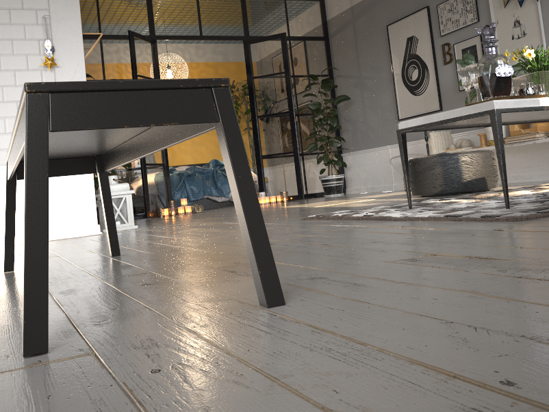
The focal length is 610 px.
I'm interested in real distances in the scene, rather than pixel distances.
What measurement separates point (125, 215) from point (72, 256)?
2.25 metres

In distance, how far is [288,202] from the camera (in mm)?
7998

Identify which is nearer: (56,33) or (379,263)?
(379,263)

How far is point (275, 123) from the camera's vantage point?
27.2ft

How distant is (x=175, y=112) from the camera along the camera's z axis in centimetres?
116

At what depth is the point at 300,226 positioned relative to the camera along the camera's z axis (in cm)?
331

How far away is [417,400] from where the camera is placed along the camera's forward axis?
0.63 meters

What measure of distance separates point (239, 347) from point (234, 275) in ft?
2.53

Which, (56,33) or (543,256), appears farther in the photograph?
(56,33)

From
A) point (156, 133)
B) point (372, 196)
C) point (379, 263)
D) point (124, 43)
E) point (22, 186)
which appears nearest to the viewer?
point (379, 263)

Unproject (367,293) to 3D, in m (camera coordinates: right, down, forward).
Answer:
(0.18, 0.17, 1.21)

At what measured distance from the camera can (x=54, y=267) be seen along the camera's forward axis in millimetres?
2475

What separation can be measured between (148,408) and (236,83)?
1079cm

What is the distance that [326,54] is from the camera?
8917mm

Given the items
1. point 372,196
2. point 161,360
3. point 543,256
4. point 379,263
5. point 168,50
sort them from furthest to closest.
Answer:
point 168,50 > point 372,196 > point 379,263 > point 543,256 > point 161,360

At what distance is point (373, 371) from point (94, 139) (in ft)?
4.73

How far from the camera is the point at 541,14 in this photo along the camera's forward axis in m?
5.55

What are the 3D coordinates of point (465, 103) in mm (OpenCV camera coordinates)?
(1905, -1018, 5977)

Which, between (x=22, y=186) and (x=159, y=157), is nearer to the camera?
(x=22, y=186)

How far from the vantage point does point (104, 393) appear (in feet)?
2.51

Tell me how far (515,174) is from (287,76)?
3373 millimetres

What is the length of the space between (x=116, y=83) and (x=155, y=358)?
0.51 m

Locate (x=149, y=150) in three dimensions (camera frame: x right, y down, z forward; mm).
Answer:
(-377, -167, 1819)
